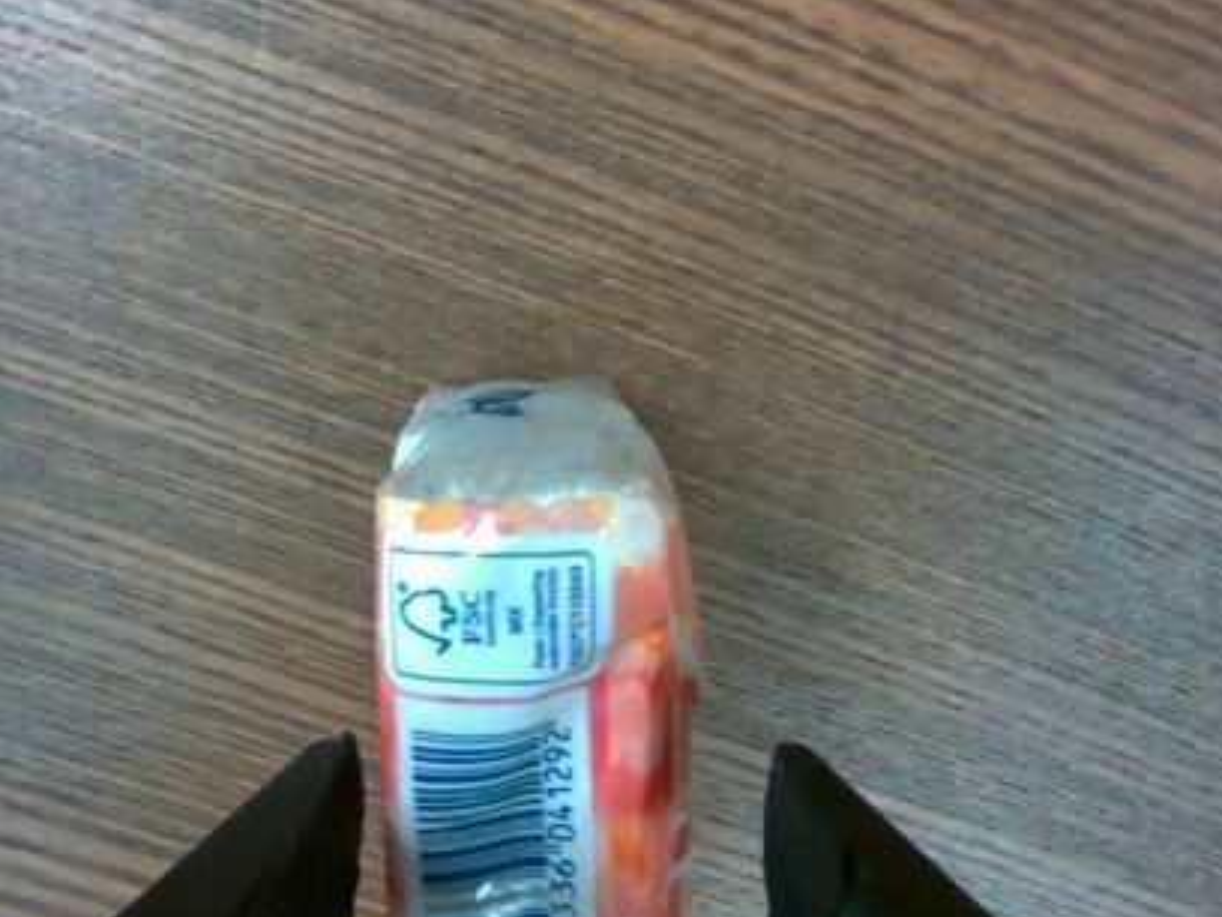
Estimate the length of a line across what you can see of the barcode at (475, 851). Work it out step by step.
Real span ~ 1.3 cm
Edge pixels: (417, 854), (572, 847)
Span in pixels = sqrt((572 - 417)**2 + (854 - 847)**2) = 155 px
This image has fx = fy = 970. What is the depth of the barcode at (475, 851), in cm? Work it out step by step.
Distance = focal length * real span / span in pixels = 970 * 1.3 / 155 = 8.1 cm
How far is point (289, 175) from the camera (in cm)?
11.9
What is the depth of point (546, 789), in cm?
7.8
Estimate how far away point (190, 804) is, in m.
0.14
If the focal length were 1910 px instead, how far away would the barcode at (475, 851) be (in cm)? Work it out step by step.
Distance = focal length * real span / span in pixels = 1910 * 1.3 / 155 = 16.0 cm
